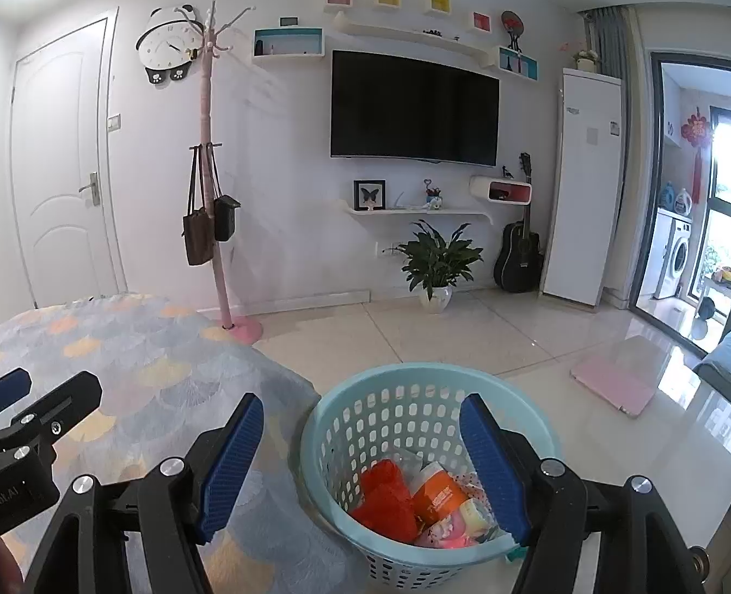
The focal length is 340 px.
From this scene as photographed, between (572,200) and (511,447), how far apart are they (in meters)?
2.34

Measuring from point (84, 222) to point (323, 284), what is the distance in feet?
5.06

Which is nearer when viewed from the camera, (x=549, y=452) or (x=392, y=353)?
(x=549, y=452)

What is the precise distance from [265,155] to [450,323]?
1.38m

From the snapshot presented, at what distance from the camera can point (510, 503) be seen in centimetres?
6.7

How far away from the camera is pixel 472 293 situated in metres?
2.25

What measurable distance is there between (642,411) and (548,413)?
11.76 inches

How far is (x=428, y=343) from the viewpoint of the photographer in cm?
167.0

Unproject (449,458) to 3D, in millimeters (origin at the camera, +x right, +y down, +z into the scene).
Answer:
(122, 232, 435)

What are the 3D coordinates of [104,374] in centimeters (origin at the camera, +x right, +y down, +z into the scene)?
(-26.1, 7.3, 25.3)

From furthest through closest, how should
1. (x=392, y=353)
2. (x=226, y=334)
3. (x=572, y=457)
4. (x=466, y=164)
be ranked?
1. (x=466, y=164)
2. (x=392, y=353)
3. (x=572, y=457)
4. (x=226, y=334)

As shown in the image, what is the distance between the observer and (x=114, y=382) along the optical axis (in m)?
0.25

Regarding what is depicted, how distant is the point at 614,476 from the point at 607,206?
196.6 cm

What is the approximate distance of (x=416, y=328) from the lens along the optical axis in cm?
181.2

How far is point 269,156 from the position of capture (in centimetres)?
162.7

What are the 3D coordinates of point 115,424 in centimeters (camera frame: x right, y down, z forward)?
(-20.5, 10.0, 20.2)

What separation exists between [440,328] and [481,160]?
108.5 centimetres

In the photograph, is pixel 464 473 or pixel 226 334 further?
pixel 464 473

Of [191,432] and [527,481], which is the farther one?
[191,432]

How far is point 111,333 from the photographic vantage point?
319mm

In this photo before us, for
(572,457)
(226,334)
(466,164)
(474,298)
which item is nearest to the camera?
(226,334)

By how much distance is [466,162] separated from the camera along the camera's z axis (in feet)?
6.15

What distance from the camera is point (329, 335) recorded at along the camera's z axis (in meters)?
1.74
